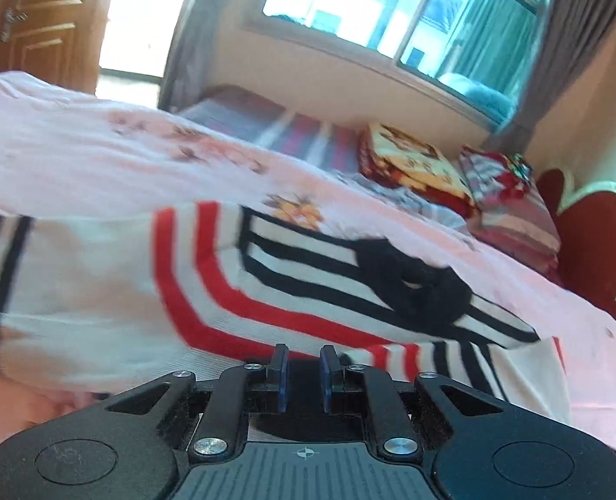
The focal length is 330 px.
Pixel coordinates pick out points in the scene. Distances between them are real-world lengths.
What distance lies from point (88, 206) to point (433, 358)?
342 millimetres

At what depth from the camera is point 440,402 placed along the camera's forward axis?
75 millimetres

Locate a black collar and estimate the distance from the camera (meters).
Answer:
(410, 278), 0.328 meters

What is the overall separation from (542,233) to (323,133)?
1.113m

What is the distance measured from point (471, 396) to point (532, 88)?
6.513ft

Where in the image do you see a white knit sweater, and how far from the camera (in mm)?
[89,278], 198 mm

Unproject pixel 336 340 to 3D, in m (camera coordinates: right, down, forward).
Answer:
(0.021, 0.068, 0.237)

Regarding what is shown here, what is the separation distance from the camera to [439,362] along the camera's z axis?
0.247m

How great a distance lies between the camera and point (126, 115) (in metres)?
0.406

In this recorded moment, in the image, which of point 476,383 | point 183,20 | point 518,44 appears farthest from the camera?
point 518,44

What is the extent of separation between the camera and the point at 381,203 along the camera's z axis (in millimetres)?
443

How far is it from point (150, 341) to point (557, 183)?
205.8cm

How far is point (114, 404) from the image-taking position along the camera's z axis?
0.231 feet

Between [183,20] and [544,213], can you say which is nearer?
[544,213]

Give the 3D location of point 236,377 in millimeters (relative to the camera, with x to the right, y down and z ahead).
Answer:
(-22, 40, 94)

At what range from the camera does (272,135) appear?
1292 mm

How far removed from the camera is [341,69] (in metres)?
1.562

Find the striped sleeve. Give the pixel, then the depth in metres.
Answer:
(397, 356), 0.233 metres

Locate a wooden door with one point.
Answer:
[41,27]

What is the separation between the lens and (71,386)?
0.440ft
